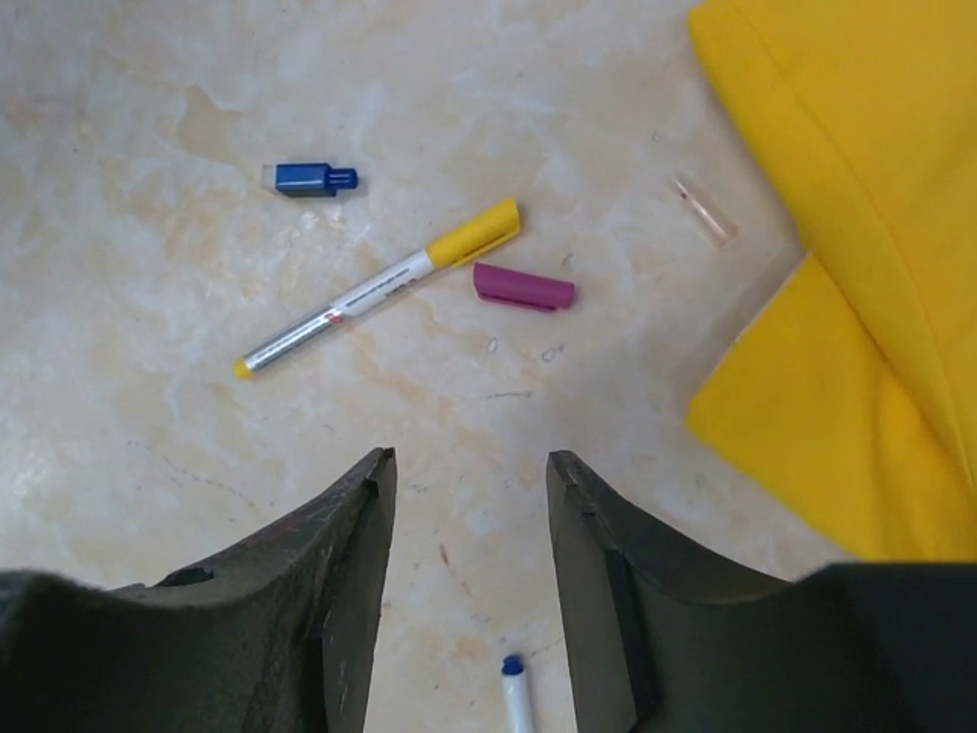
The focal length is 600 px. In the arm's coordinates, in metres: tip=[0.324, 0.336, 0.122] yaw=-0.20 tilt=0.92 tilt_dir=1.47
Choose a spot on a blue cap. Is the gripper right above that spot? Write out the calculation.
Blue cap: pixel (293, 179)
Spot straight below the gripper: (507, 429)
Error right in the picture ≈ -0.090 m
Error up in the picture ≈ 0.104 m
Picture right, in the arm's axes = (cos(yaw), sin(yaw)) = (cos(-0.20), sin(-0.20)) = (0.980, -0.199)
Picture up, in the arm's axes = (-sin(yaw), cos(yaw)) = (0.199, 0.980)
Move = error right × picture right + error up × picture up = -0.090 × (0.980, -0.199) + 0.104 × (0.199, 0.980) = (-0.068, 0.120) m
Goal = tip + move = (0.324, 0.336) + (-0.068, 0.120) = (0.256, 0.456) m
Distance to move = √((-0.068)² + 0.120²) = 0.138 m
Lined up (within 0.02 m)? 0.138 ≥ 0.02, so no
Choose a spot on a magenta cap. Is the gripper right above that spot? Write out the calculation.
Magenta cap: pixel (496, 283)
Spot straight below the gripper: (507, 429)
Error right in the picture ≈ -0.004 m
Error up in the picture ≈ 0.059 m
Picture right, in the arm's axes = (cos(yaw), sin(yaw)) = (cos(-0.20), sin(-0.20)) = (0.980, -0.199)
Picture up, in the arm's axes = (-sin(yaw), cos(yaw)) = (0.199, 0.980)
Move = error right × picture right + error up × picture up = -0.004 × (0.980, -0.199) + 0.059 × (0.199, 0.980) = (0.008, 0.059) m
Goal = tip + move = (0.324, 0.336) + (0.008, 0.059) = (0.332, 0.395) m
Distance to move = √(0.008² + 0.059²) = 0.060 m
Lined up (within 0.02 m)? 0.060 ≥ 0.02, so no
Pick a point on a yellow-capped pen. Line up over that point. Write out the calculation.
Yellow-capped pen: pixel (496, 225)
Spot straight below the gripper: (507, 429)
Error right in the picture ≈ -0.005 m
Error up in the picture ≈ 0.083 m
Picture right, in the arm's axes = (cos(yaw), sin(yaw)) = (cos(-0.20), sin(-0.20)) = (0.980, -0.199)
Picture up, in the arm's axes = (-sin(yaw), cos(yaw)) = (0.199, 0.980)
Move = error right × picture right + error up × picture up = -0.005 × (0.980, -0.199) + 0.083 × (0.199, 0.980) = (0.012, 0.082) m
Goal = tip + move = (0.324, 0.336) + (0.012, 0.082) = (0.336, 0.418) m
Distance to move = √(0.012² + 0.082²) = 0.083 m
Already lined up (within 0.02 m)? 0.083 ≥ 0.02, so no
